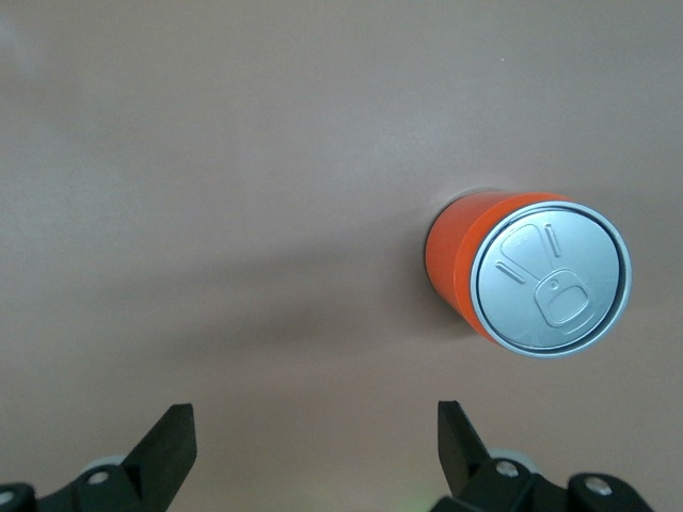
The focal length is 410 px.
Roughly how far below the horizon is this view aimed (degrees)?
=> 82°
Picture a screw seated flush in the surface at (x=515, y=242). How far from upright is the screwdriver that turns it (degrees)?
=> 1°
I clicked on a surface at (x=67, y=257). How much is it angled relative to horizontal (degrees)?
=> 0°
